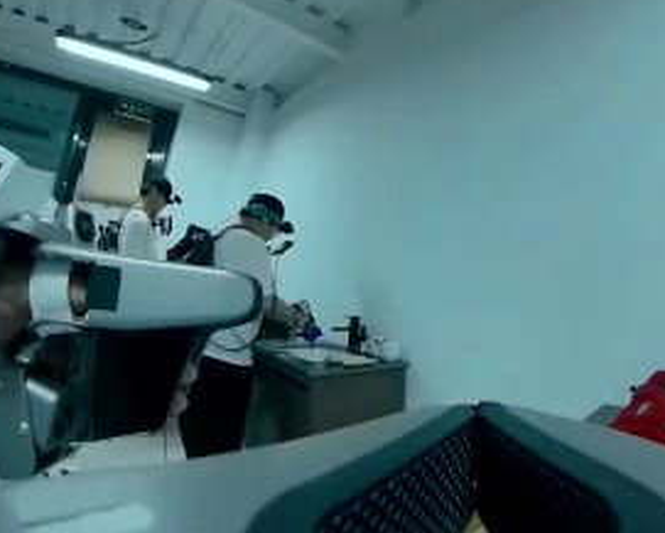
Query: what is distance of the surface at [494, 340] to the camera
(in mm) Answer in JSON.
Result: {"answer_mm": 1226}
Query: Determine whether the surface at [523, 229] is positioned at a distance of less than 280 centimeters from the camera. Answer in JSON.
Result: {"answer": true}
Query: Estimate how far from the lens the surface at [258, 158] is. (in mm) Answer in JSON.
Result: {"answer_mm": 3552}
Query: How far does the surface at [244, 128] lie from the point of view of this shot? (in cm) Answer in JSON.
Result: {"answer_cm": 365.8}
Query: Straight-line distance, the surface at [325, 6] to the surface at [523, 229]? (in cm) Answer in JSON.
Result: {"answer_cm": 206.6}
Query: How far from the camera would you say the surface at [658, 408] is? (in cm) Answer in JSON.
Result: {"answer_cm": 52.9}
